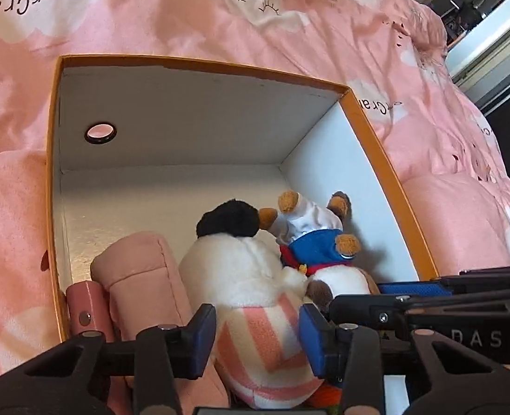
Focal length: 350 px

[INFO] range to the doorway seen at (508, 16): 1517 millimeters
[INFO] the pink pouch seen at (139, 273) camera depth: 152 millimeters
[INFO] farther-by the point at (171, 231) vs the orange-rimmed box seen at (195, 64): 69 millimeters
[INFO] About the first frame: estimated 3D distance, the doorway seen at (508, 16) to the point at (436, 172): 2094 millimeters
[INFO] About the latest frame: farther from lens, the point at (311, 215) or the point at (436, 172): The point at (436, 172)
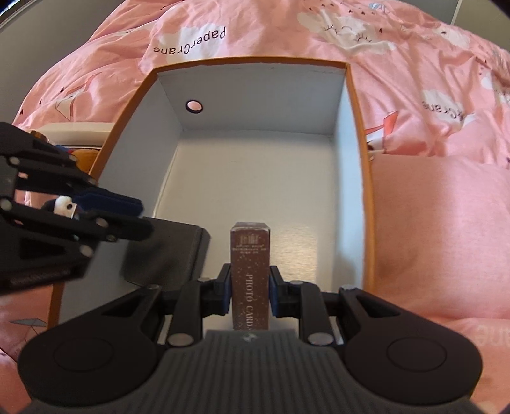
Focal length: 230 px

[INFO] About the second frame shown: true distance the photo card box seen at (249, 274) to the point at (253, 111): 222 millimeters
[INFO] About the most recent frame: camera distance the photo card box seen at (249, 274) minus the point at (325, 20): -250 millimeters
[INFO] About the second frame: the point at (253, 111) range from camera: 282 millimeters
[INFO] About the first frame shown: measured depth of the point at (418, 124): 514 millimeters
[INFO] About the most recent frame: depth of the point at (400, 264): 169 millimeters
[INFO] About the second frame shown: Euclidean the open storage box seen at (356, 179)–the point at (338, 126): 113 millimeters
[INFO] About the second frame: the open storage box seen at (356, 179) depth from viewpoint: 171 millimeters
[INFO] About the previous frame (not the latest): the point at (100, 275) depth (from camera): 157 millimeters
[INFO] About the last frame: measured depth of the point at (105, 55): 361 millimeters
